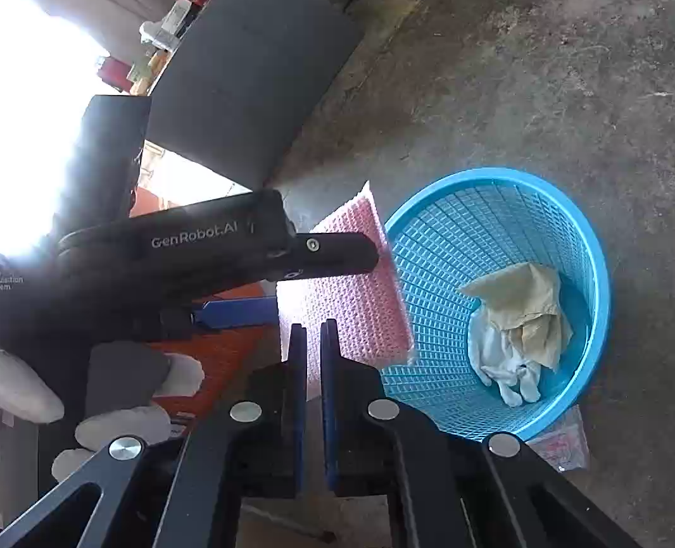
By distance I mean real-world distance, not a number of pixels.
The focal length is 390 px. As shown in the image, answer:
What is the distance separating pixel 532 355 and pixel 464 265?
142mm

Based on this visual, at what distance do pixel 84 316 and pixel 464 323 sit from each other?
48.2 centimetres

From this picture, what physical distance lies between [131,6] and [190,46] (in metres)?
0.401

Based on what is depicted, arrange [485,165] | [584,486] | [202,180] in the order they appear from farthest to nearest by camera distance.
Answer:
[202,180], [485,165], [584,486]

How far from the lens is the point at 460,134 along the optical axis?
2.074ft

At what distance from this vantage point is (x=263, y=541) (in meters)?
0.659

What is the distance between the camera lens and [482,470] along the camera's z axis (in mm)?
68

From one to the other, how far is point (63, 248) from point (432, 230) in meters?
0.363

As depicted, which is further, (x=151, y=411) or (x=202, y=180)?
(x=202, y=180)

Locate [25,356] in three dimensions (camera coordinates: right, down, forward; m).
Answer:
(-0.119, 0.036, 0.113)

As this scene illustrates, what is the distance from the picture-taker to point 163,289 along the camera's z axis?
0.118 meters

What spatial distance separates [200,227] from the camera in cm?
11.5

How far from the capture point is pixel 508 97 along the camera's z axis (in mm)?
574

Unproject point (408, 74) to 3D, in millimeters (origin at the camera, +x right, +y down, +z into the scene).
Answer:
(163, -435, 772)

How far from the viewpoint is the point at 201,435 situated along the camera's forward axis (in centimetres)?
7.4

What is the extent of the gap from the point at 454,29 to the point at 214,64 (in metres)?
0.566

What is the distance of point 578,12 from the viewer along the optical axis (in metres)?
0.486

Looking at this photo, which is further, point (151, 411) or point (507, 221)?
point (507, 221)

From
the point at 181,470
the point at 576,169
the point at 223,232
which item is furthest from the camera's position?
the point at 576,169

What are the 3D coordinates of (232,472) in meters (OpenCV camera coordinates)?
(-0.020, 0.040, 0.068)

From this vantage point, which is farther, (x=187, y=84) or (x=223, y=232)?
(x=187, y=84)

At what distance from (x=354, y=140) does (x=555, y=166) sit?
470mm

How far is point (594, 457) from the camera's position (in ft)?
1.155
